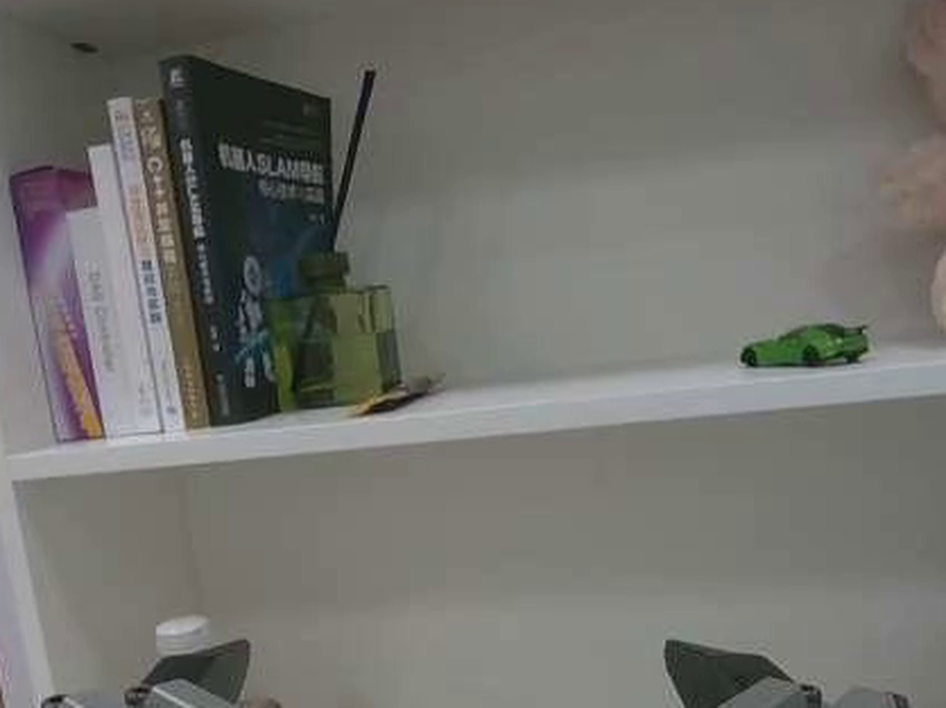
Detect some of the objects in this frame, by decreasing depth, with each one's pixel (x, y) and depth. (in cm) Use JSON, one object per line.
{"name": "green glass diffuser bottle", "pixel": [333, 342], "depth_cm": 68.7}
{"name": "black book", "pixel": [252, 166], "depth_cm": 67.8}
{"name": "purple book", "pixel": [44, 200], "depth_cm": 65.8}
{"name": "white bottle", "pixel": [182, 634], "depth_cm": 65.4}
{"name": "white book", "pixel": [84, 227], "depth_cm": 65.3}
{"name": "white book", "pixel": [121, 270], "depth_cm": 64.8}
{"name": "white book", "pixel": [134, 195], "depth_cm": 63.5}
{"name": "brown book", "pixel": [148, 114], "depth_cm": 62.3}
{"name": "green toy car", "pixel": [824, 344], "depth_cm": 53.1}

